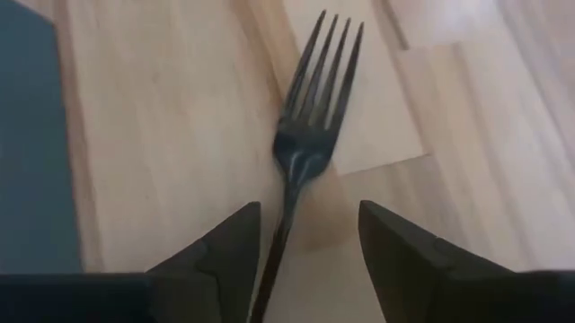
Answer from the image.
What distance is the fork @ column 305, row 153 from the camera at in inches? -> 4 inches
Given 2 inches, is pixel column 518, row 236 nearer the camera than that? -> nope
How far does the camera sit from pixel column 124, row 68 in inches? -> 4 inches
how far between the fork @ column 305, row 153 and pixel column 163, row 48
(Unit: inches) -> 3 inches
